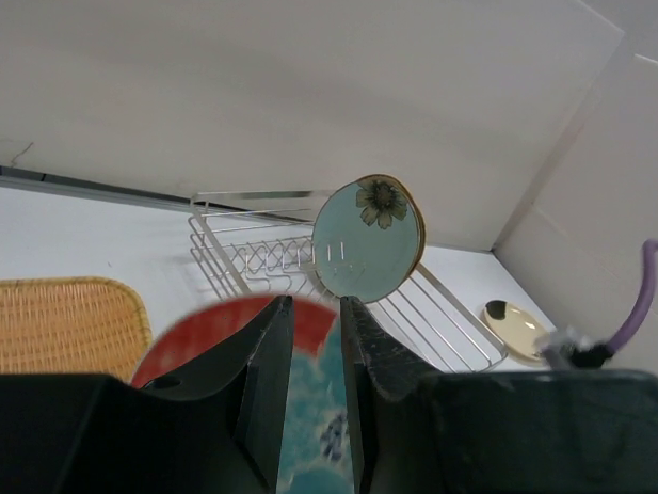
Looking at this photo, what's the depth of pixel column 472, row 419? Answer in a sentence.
It's roughly 0.031 meters from the lens.
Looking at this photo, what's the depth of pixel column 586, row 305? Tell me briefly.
About 0.892 meters.
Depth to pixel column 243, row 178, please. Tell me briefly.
About 0.772 meters from the camera.
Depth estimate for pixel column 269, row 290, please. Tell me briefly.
0.649 meters.
